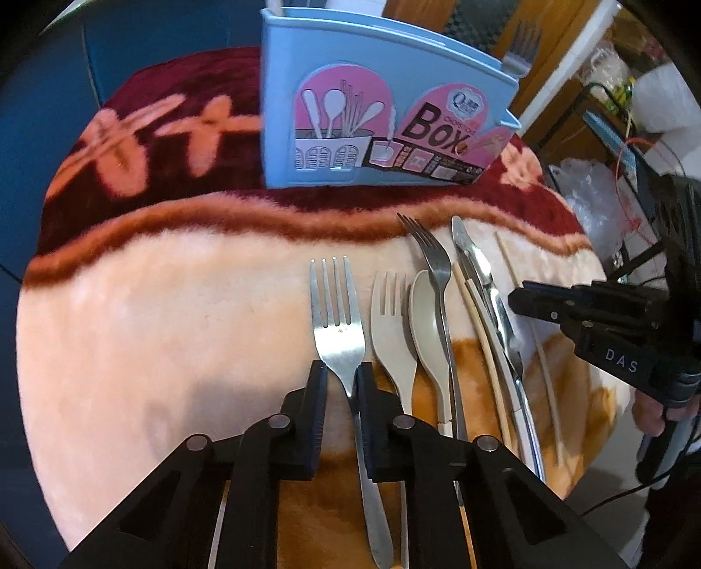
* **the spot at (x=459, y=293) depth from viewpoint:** 16 centimetres
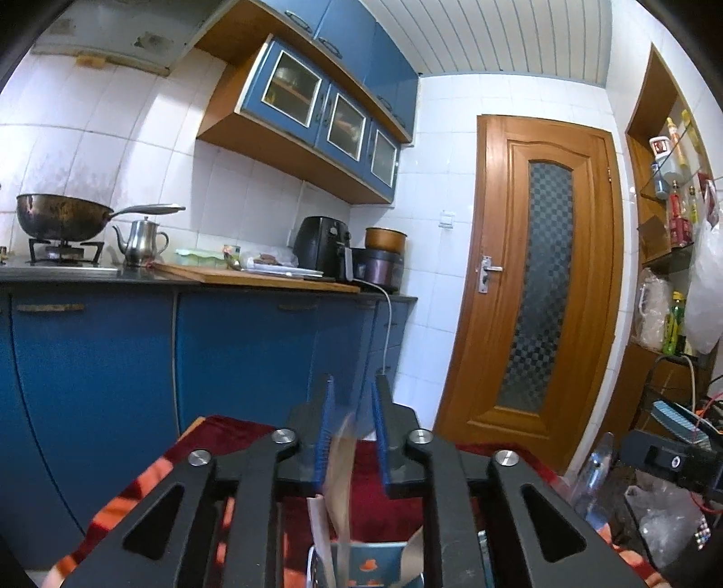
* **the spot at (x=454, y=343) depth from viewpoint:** 139 centimetres
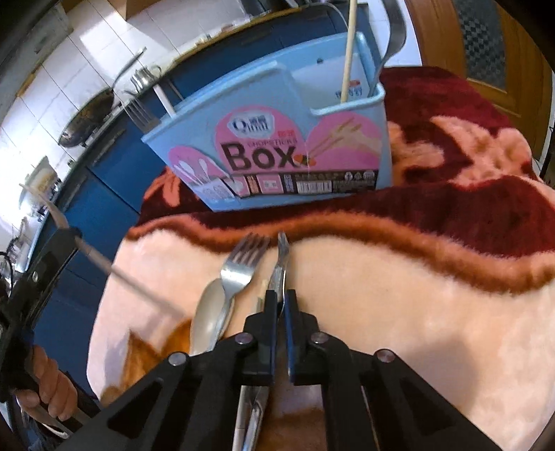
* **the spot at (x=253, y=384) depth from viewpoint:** 6 centimetres
